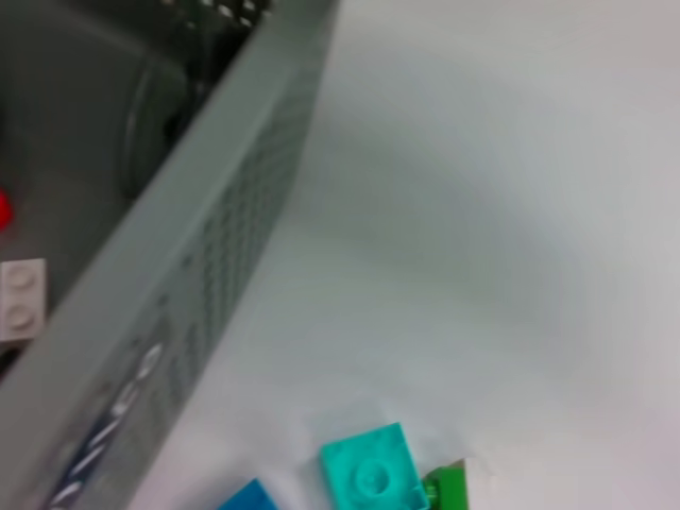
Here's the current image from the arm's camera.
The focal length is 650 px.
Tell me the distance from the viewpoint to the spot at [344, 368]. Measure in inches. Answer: Approx. 10.2 in.
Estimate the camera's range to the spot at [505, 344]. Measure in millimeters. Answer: Approx. 278 mm.
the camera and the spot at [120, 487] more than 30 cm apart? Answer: No.
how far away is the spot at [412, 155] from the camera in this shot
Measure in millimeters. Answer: Approx. 313 mm.
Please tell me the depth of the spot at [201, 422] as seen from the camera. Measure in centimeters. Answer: Approx. 24.2 cm.
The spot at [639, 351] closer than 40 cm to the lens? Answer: Yes.
